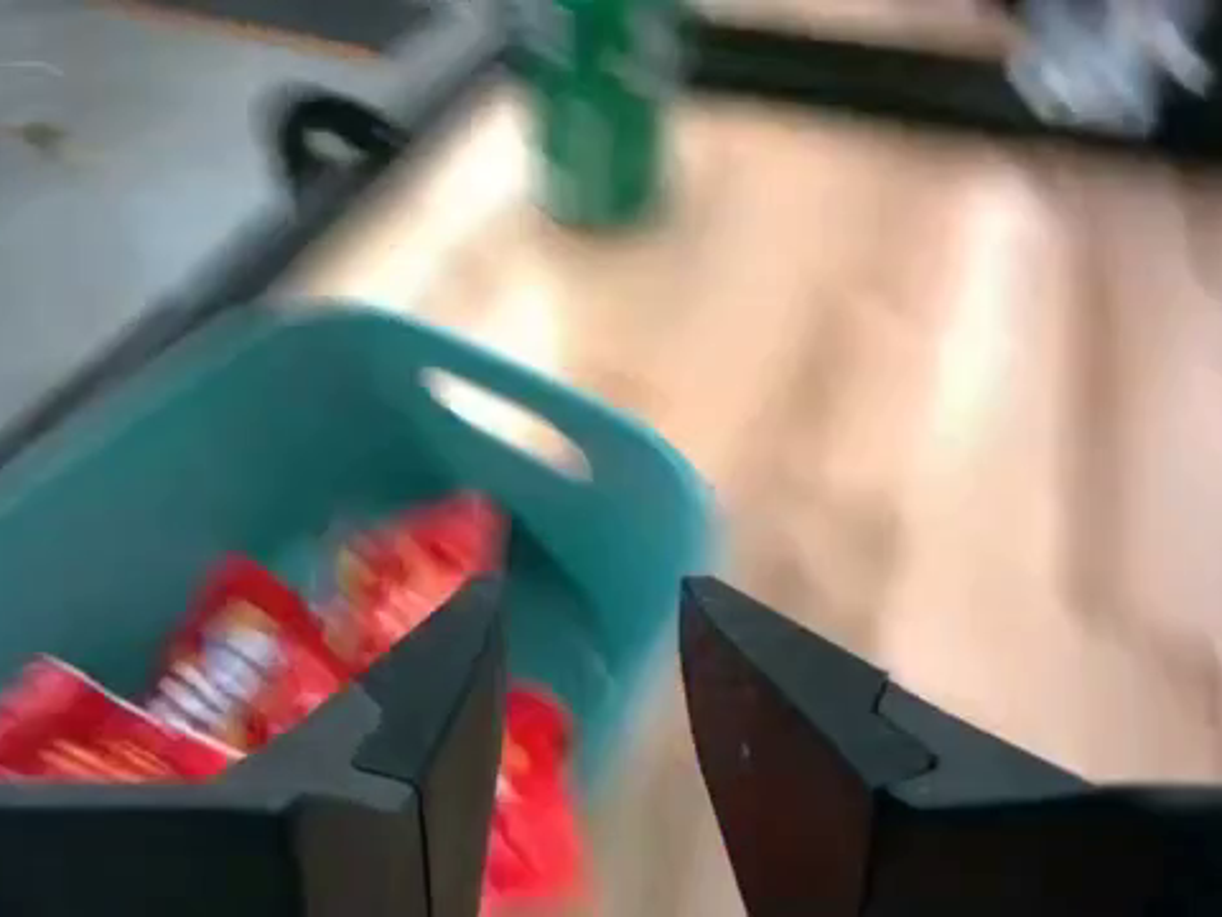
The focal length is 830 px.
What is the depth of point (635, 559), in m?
0.207
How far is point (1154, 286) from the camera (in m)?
0.338
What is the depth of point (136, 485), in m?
0.215
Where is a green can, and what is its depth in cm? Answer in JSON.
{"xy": [594, 42], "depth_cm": 31.5}
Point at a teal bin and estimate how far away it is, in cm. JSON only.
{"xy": [276, 434], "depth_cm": 24.0}
